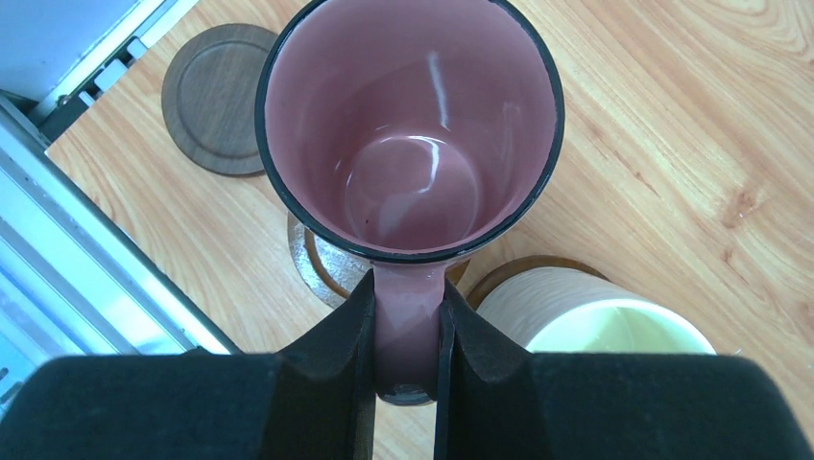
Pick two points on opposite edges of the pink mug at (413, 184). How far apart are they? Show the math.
True size ≈ 6.9 cm
Edge pixels: (257, 100), (503, 232)
Size in pixels = √((503 − 257)² + (232 − 100)²) = 279 px
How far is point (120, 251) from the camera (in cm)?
24.9
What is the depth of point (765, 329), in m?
0.26
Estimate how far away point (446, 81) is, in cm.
13.4
